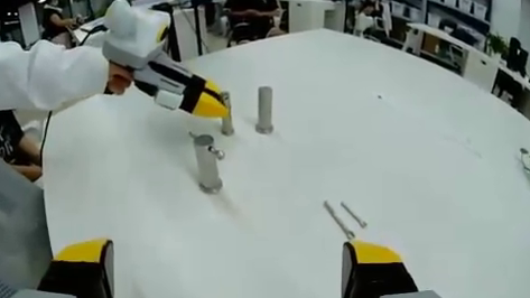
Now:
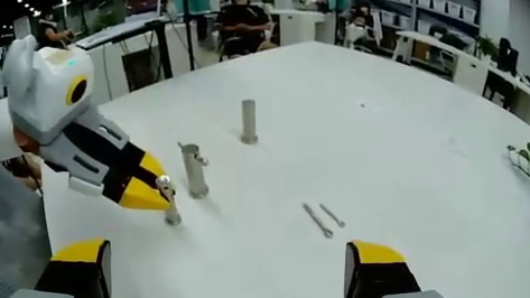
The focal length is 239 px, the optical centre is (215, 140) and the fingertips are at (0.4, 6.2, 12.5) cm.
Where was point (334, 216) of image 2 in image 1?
[356, 217]
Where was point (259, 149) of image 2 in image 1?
[274, 139]
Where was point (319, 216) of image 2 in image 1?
[341, 216]
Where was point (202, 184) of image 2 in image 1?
[215, 178]
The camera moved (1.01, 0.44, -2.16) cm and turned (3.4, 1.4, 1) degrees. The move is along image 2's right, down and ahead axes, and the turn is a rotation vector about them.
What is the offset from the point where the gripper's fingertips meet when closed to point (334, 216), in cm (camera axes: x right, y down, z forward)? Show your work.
In image 1: (356, 217)
Lens distortion: too large to triangulate
Estimated depth ≈ 22.6 cm
Right of the camera ≈ 12.9 cm
Down from the camera ≈ 8.3 cm
From the fingertips = (right, down, depth) − fingertips = (12.9, 8.3, 22.6) − (0.4, 6.2, 12.5) = (12.5, 2.1, 10.1) cm
Is that point where the fingertips would close? no
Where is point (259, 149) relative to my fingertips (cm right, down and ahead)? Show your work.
In image 1: (274, 139)
Lens distortion: small
Without the rotation = (274, 139) rotated by (-3.4, -1.4, -1) degrees = (268, 152)
Parallax in x = 268 − 259 = 9 px, too small to triangulate
Estimated depth ≈ 34.6 cm
Right of the camera = (x − centre x) × depth ÷ focal length = (259 − 215) × 34.6 ÷ 239 = 6.4 cm
Down from the camera = (y − centre y) × depth ÷ focal length = (149 − 140) × 34.6 ÷ 239 = 1.3 cm
From the fingertips = (right, down, depth) − fingertips = (6.4, 1.3, 34.6) − (0.4, 6.2, 12.5) = (6.0, -4.9, 22.1) cm
Is that point where the fingertips would close? no
